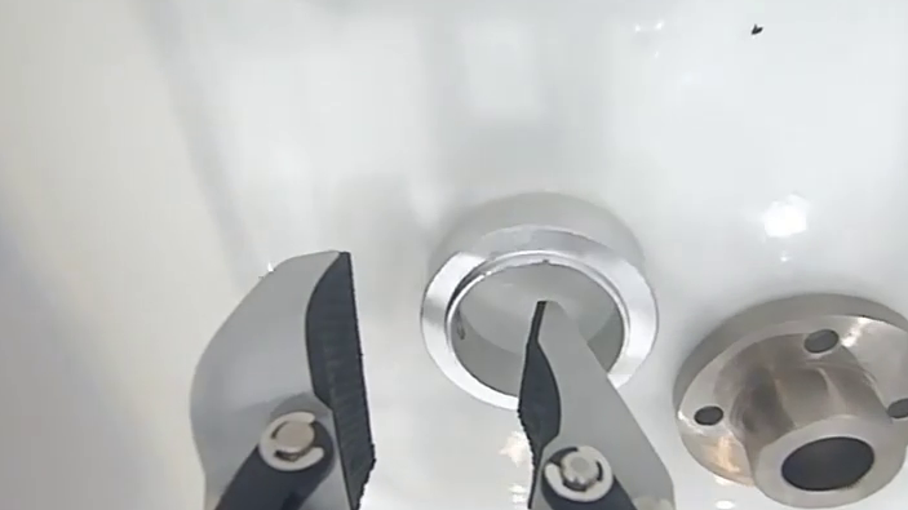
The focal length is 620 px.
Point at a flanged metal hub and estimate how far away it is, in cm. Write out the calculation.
Location: (766, 393)
Edge pixels: (757, 488), (853, 298)
Size in pixels = √((853 - 757)² + (488 - 298)²) = 213 px
Physical size ≈ 4.6 cm
Depth = focal length × physical size / size in pixels = 620 × 4.6 / 213 = 13.4 cm
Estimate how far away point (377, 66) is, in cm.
11.6
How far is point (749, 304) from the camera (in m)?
0.135
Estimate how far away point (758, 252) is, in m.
0.128
